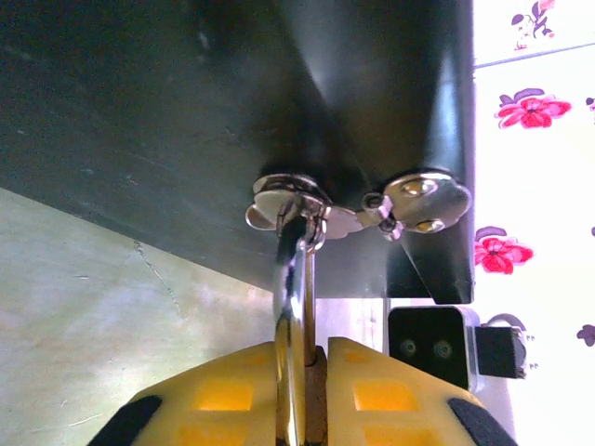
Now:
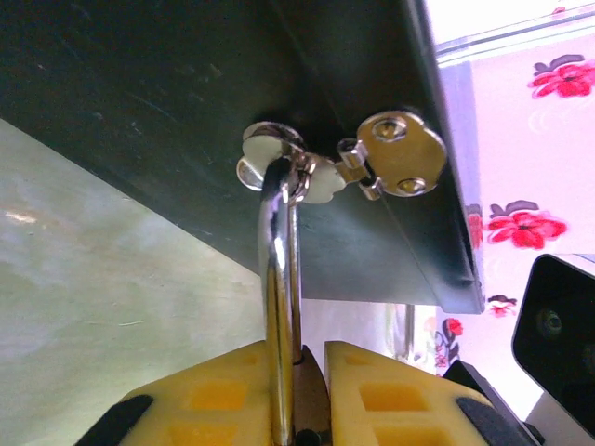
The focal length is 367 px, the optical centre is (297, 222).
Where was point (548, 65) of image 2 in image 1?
[511, 97]
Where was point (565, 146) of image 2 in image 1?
[530, 174]
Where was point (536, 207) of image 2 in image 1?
[505, 233]
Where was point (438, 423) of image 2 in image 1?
on the gripper
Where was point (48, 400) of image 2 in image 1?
out of view
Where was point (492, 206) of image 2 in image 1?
hidden
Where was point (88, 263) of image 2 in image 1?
[34, 360]
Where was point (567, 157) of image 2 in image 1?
[532, 185]
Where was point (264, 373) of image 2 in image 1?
on the gripper
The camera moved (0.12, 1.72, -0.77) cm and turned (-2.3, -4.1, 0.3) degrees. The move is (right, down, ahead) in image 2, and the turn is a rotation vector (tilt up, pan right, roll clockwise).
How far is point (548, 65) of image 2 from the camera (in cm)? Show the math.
In image 1: (511, 97)
Lens distortion: small
Without the rotation = (511, 97) rotated by (2.3, 4.1, -0.3) degrees = (551, 73)
Parallax in y = 73 − 65 = 8 px, too small to triangulate
Depth by eye ≈ 66.2 cm
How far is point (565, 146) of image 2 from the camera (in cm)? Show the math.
In image 1: (530, 174)
Lens distortion: small
Without the rotation = (530, 174) rotated by (2.3, 4.1, -0.3) degrees = (570, 155)
Parallax in y = 155 − 146 = 9 px, too small to triangulate
Depth by eye ≈ 62.0 cm
